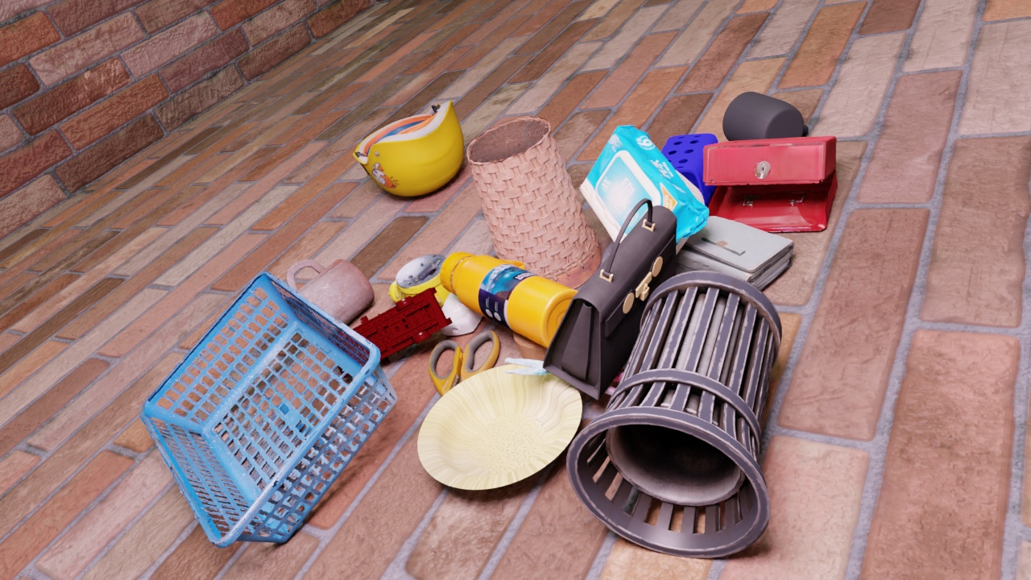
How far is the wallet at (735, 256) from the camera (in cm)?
92.8
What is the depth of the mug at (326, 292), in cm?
112.3
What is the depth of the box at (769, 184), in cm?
99.0
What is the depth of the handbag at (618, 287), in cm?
76.9
